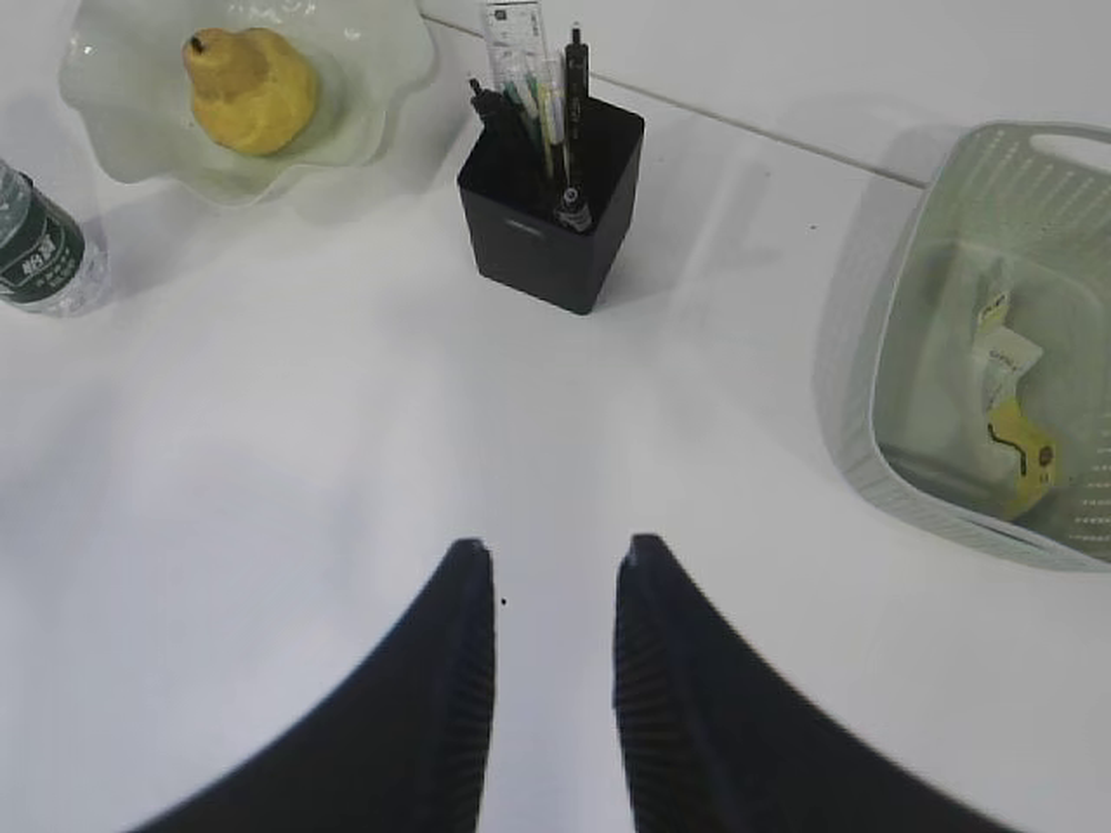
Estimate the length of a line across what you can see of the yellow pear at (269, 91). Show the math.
Physical size ≈ 7.2 cm
Opposite edges: (193, 91), (318, 91)
Size in the image = 318 - 193 = 125 px
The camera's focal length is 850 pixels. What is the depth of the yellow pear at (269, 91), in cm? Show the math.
Depth = focal length * physical size / size in the image = 850 * 7.2 / 125 = 49.0 cm
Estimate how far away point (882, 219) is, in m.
0.522
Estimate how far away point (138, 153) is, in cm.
50.9
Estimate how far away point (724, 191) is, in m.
0.532
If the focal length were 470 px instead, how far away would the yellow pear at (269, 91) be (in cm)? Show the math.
Depth = focal length * physical size / size in the image = 470 * 7.2 / 125 = 27.1 cm
